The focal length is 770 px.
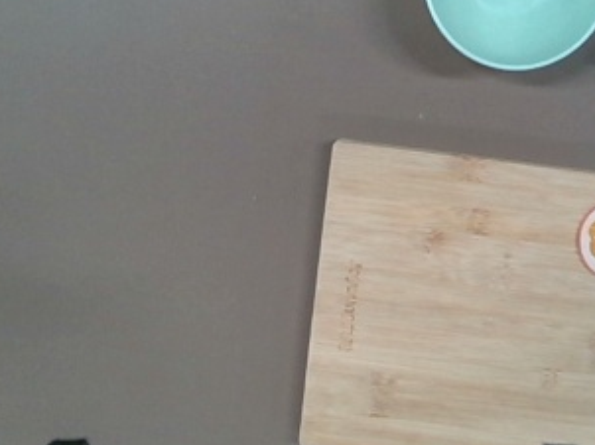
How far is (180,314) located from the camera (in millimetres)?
596

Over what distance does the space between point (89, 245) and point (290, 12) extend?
23.1 centimetres

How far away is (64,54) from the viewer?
566 millimetres

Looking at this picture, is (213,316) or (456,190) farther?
(213,316)

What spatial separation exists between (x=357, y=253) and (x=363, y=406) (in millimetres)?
120

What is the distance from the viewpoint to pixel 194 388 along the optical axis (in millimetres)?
607

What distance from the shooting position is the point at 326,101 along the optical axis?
1.793 ft

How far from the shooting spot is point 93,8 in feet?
1.826

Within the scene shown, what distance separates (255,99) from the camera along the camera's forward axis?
0.554 meters

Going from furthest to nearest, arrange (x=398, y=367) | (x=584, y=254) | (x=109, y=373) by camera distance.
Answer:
(x=109, y=373) > (x=398, y=367) > (x=584, y=254)

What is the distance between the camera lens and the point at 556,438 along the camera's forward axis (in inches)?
22.24

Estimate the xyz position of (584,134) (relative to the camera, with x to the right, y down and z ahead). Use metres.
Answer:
(0.205, -0.062, 0.525)

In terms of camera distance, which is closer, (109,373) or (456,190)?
(456,190)

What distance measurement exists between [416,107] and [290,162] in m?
0.100

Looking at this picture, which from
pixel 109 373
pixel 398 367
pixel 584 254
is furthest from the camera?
pixel 109 373

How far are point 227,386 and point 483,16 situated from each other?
336 millimetres

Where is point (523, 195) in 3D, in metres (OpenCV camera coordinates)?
(0.160, -0.019, 0.527)

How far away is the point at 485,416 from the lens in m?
0.569

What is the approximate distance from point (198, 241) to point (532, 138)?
258 mm

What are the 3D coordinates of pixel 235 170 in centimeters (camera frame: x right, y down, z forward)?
(-4.4, -3.9, 56.6)

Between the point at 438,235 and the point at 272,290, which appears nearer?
the point at 438,235

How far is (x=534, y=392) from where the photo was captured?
55.9 centimetres

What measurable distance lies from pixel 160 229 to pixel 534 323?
0.286 meters
